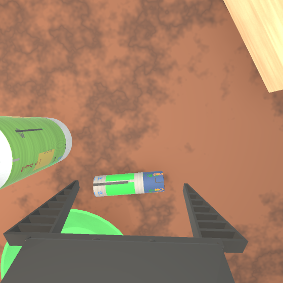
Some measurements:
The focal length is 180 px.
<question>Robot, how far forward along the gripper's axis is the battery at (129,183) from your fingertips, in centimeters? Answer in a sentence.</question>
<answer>For the fingertips to be even with the battery at (129,183), the arm must advance 0.8 cm.</answer>
